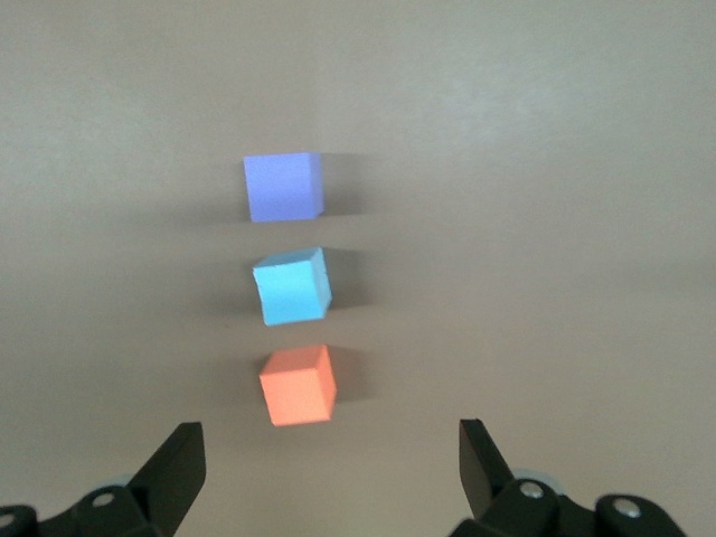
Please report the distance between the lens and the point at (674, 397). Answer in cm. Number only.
48.8
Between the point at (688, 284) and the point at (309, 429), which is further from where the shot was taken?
point at (309, 429)
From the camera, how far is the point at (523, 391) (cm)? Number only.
49.9
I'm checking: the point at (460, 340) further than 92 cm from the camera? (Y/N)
N
